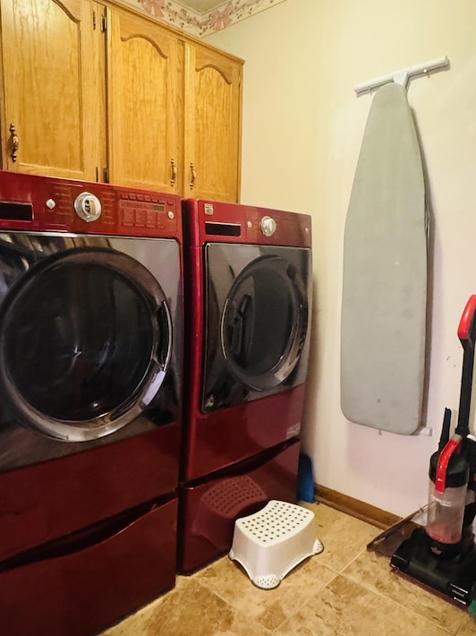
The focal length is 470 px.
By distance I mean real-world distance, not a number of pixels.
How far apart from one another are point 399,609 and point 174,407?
1006 mm

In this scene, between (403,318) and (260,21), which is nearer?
(403,318)

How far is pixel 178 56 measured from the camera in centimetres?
208

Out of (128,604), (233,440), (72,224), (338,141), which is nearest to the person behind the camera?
(72,224)

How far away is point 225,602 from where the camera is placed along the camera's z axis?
1569mm

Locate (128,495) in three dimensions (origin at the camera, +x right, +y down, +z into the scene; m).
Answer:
(-0.34, 0.55, 1.43)

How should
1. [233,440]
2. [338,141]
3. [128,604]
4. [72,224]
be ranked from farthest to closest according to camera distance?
[338,141] → [233,440] → [128,604] → [72,224]

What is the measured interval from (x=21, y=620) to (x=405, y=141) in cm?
200

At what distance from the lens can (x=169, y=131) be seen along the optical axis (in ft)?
6.83

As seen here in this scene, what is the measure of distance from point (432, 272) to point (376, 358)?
40cm

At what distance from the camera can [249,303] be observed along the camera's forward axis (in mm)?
1710

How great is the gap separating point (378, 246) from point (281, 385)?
68 centimetres

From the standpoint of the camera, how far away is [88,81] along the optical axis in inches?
70.0

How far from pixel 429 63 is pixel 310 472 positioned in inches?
70.6

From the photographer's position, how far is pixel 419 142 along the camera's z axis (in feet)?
6.08

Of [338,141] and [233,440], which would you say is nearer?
[233,440]

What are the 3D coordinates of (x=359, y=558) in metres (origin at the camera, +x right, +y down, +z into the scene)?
(0.47, 0.93, 1.83)

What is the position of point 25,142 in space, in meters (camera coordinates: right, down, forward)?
(-0.74, -0.61, 1.63)

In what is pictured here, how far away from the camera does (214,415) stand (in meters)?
1.63

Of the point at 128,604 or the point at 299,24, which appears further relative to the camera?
the point at 299,24

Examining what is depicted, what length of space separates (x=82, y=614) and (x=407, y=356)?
1.41m

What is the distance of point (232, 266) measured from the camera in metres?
1.59

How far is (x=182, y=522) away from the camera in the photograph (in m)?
1.65
